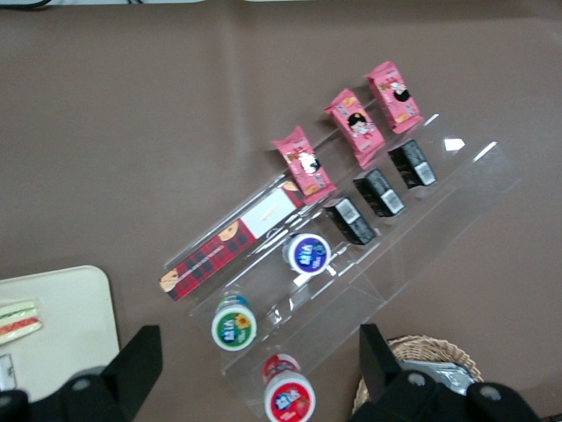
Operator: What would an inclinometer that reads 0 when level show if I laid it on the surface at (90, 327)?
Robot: 0°
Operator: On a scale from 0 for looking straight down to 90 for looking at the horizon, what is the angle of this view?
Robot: 8°
